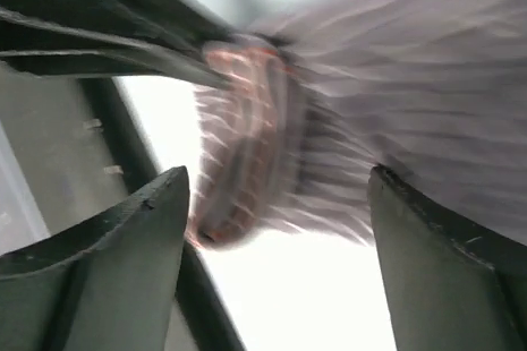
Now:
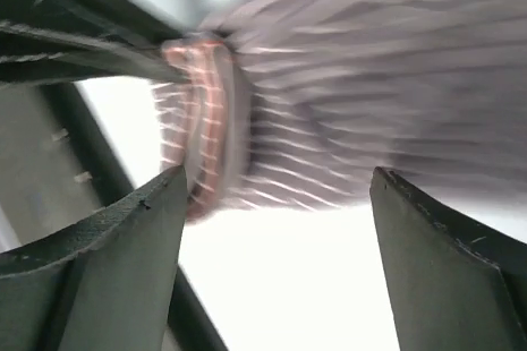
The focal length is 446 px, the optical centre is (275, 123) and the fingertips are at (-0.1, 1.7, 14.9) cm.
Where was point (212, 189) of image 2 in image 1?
[250, 212]
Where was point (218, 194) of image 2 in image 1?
[260, 213]
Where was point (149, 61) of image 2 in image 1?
[187, 64]
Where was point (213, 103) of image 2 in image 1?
[260, 117]
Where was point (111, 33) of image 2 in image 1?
[148, 33]
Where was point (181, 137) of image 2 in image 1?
[220, 150]
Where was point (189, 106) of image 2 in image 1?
[233, 117]
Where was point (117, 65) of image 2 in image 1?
[153, 65]
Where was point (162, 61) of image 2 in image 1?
[203, 65]
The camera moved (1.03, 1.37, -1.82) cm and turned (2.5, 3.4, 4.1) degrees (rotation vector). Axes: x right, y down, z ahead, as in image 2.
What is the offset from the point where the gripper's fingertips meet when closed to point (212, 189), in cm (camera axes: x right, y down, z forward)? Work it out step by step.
Match in image 1: (250, 212)
Lens distortion: small
Corrected for the turn = (250, 212) rotated by (-2.5, -3.4, -4.1) degrees = (230, 235)
Shift in y = 235 - 189 = 46 px
Pixels from centre = 235 - 123 = 112 px
Depth = (focal length · move down - pixels from centre · move ahead) / shift = (446 · 1.37 - 112 · (-1.82)) / 46 = (611.02 - (-203.84)) / 46 = 814.86 / 46 = 17.7 cm
Right of the camera = (x - centre x) · depth / focal length = (212 - 275) · 17.7 / 446 = -2.5 cm
Down from the camera = (y - centre y) · depth / focal length = (189 - 123) · 17.7 / 446 = 2.6 cm
From the fingertips = (right, down, depth) - fingertips = (-2.5, 2.6, 17.7) - (-0.1, 1.7, 14.9) = (-2.4, 0.9, 2.8) cm
Between the fingers? no
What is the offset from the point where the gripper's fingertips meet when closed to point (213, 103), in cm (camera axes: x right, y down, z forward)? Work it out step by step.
Match in image 1: (260, 117)
Lens distortion: small
Corrected for the turn = (260, 117) rotated by (-2.5, -3.4, -4.1) degrees = (234, 139)
Shift in y = 139 - 103 = 36 px
Pixels from centre = 139 - 123 = 16 px
Depth = (focal length · move down - pixels from centre · move ahead) / shift = (446 · 1.37 - 16 · (-1.82)) / 36 = (611.02 - (-29.12)) / 36 = 640.14 / 36 = 17.8 cm
Right of the camera = (x - centre x) · depth / focal length = (213 - 275) · 17.8 / 446 = -2.5 cm
Down from the camera = (y - centre y) · depth / focal length = (103 - 123) · 17.8 / 446 = -0.8 cm
From the fingertips = (right, down, depth) - fingertips = (-2.5, -0.8, 17.8) - (-0.1, 1.7, 14.9) = (-2.4, -2.5, 2.9) cm
Between the fingers? no
